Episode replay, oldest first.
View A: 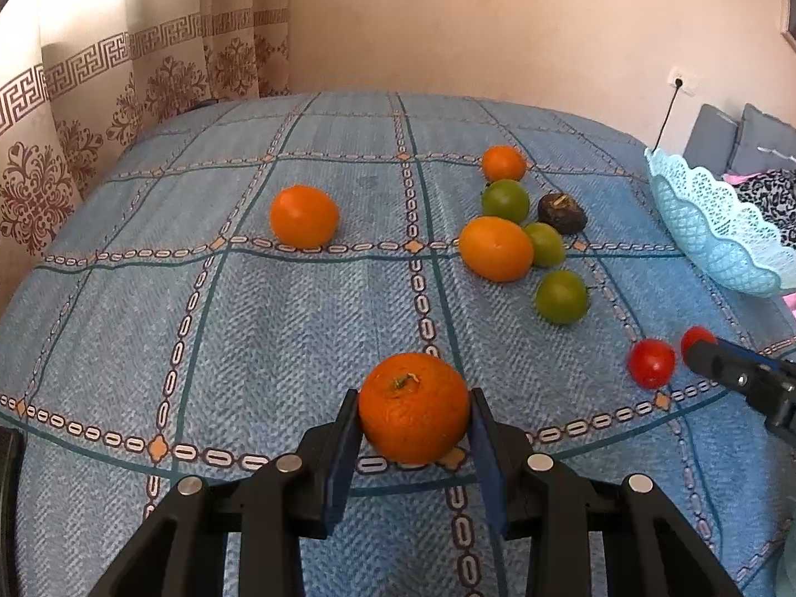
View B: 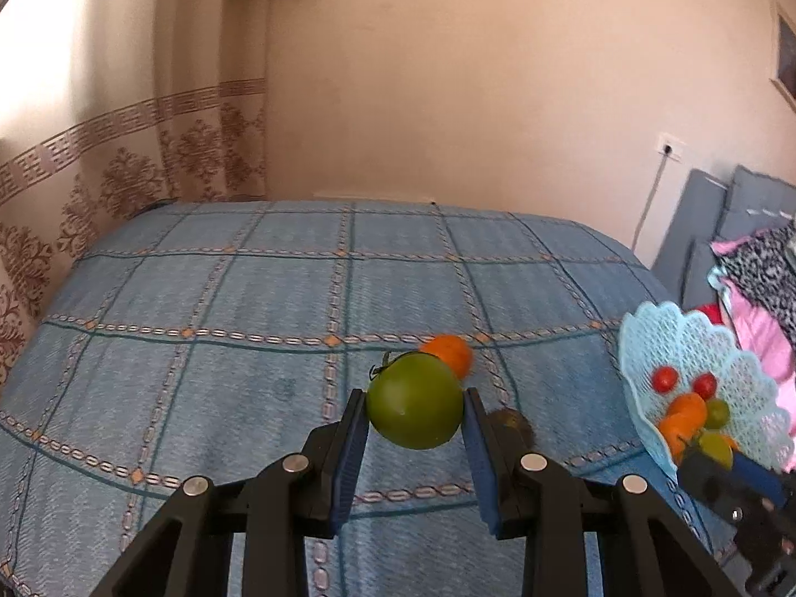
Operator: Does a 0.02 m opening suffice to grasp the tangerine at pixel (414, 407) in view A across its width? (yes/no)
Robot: No
